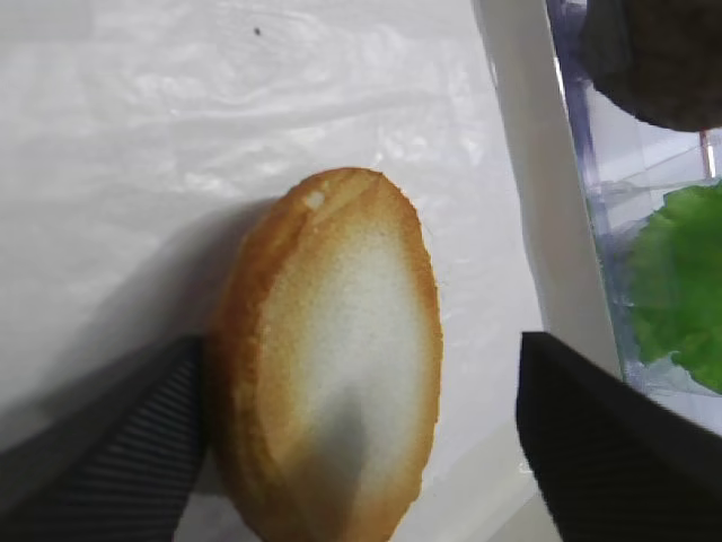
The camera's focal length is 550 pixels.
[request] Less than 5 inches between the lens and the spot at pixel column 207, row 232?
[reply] No.
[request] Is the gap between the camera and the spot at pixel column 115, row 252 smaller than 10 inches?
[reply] Yes.
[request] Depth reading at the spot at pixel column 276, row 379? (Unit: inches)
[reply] 4.5 inches.
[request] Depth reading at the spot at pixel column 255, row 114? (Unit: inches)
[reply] 6.4 inches.
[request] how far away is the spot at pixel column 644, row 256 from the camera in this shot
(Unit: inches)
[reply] 11.0 inches.
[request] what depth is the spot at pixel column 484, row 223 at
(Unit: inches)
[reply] 8.8 inches.
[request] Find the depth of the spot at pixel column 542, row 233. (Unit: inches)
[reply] 9.5 inches.
